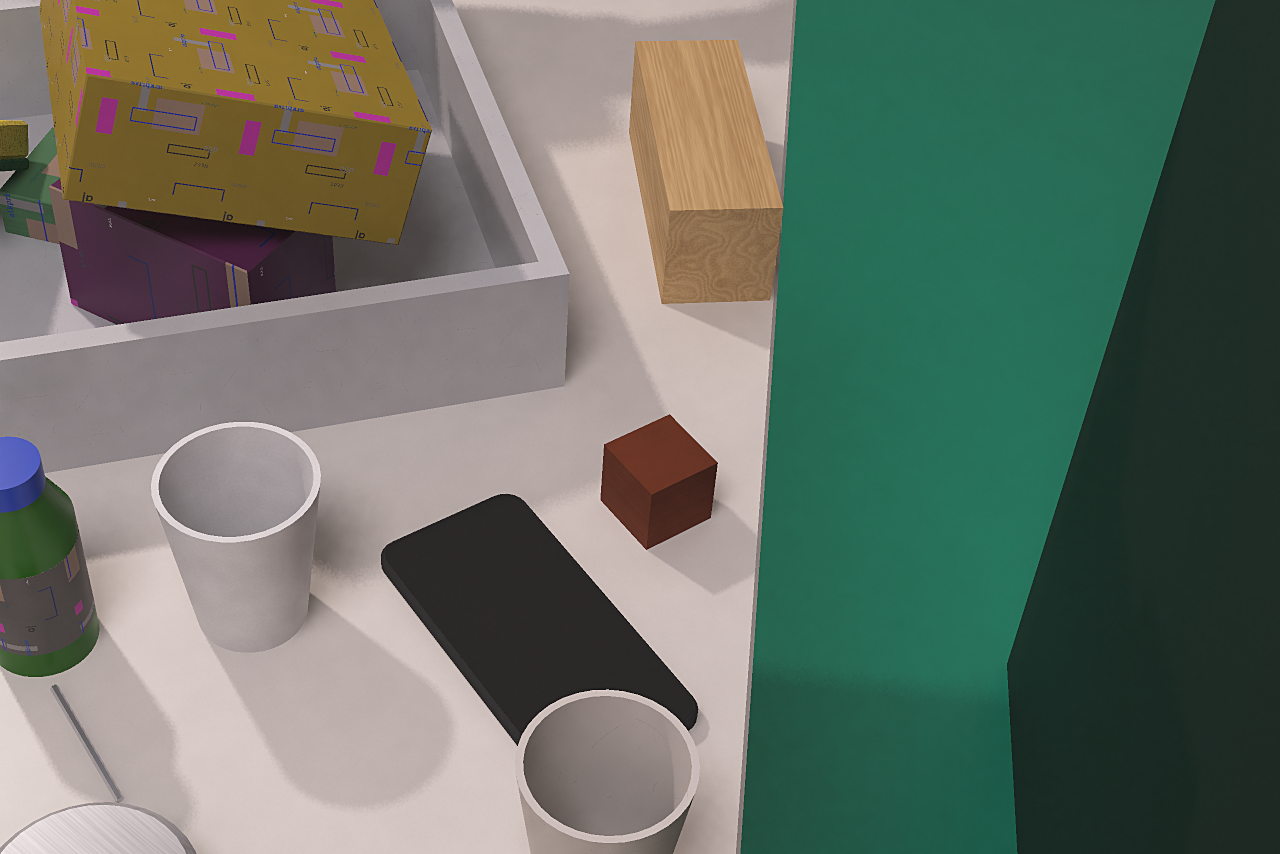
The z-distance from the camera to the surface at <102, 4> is 891 millimeters.
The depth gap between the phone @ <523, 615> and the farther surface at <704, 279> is 161 millimeters.
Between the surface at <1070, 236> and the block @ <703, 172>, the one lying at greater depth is the surface at <1070, 236>.
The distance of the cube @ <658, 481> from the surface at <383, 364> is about 152 millimeters.
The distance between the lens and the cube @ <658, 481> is 877 millimeters.
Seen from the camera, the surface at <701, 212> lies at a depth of 983 millimeters.
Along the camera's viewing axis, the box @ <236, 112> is 859 millimeters out.
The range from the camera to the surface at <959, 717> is 1703 millimeters.
